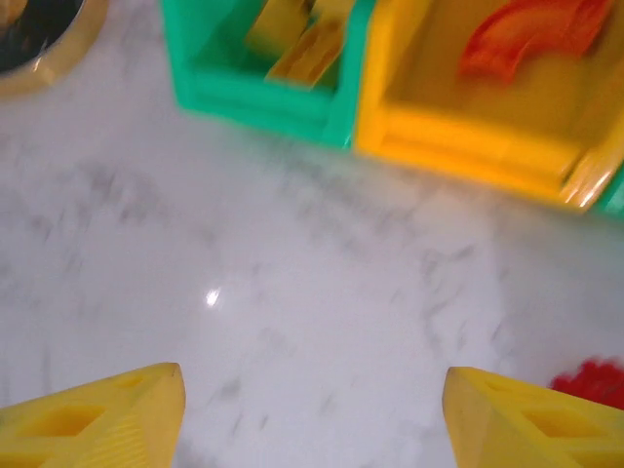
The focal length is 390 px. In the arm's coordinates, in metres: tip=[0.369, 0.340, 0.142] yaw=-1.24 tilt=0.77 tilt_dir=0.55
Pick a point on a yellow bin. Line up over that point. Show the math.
Yellow bin: at (540, 136)
Going straight down, the gripper lands at: (361, 373)
Gap right in the picture ≈ 0.091 m
Gap up in the picture ≈ 0.106 m
Picture right, in the arm's axes = (cos(yaw), sin(yaw)) = (cos(-1.24), sin(-1.24)) = (0.325, -0.946)
Picture up, in the arm's axes = (-sin(yaw), cos(yaw)) = (0.946, 0.325)
Move = gap right · picture right + gap up · picture up = 0.091 · (0.325, -0.946) + 0.106 · (0.946, 0.325) = (0.130, -0.052) m
Goal = tip + move = (0.369, 0.340) + (0.130, -0.052) = (0.499, 0.288) m
Distance to move = √(0.130² + (-0.052)²) = 0.140 m
Lined up before moving (within 0.02 m)? 0.140 ≥ 0.02, so no
